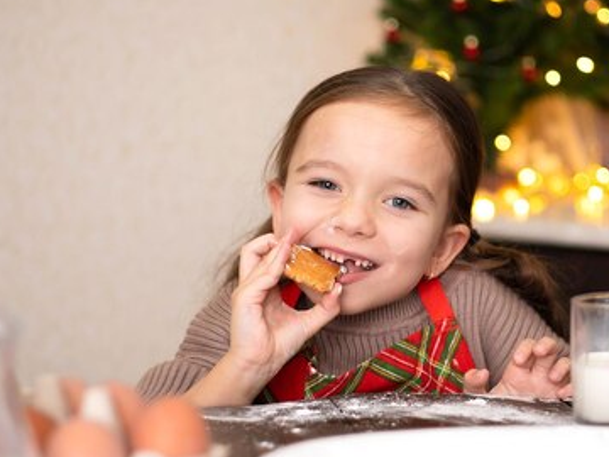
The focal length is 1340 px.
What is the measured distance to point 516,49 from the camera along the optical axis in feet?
9.60

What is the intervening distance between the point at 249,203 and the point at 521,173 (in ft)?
2.19

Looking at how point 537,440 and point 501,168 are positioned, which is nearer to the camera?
point 537,440

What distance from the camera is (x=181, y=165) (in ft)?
9.30

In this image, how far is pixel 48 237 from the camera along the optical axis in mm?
2614

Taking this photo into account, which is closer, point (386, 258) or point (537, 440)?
point (537, 440)

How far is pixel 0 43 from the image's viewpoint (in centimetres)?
250

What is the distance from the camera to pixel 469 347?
1650 mm

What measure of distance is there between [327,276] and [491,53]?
156 centimetres

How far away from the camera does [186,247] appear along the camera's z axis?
9.39ft

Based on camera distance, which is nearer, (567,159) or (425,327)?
(425,327)

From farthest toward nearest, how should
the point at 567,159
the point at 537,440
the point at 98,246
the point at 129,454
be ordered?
the point at 567,159, the point at 98,246, the point at 537,440, the point at 129,454

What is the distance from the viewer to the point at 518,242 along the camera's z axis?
103 inches

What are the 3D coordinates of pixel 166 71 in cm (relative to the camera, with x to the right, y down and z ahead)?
(-28, -32, 278)

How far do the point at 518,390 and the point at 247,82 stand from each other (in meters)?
1.64

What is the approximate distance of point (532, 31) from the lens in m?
2.89

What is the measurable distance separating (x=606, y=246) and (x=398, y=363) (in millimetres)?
998

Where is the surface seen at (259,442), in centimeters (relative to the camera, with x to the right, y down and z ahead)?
(-4, 17, 105)

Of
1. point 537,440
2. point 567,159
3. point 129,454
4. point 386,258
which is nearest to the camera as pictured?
point 129,454

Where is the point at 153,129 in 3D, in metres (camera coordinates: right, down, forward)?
(-0.31, -0.20, 2.77)

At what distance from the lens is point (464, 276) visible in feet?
5.59

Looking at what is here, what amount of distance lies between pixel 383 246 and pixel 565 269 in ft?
3.49

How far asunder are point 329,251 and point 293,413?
0.39m
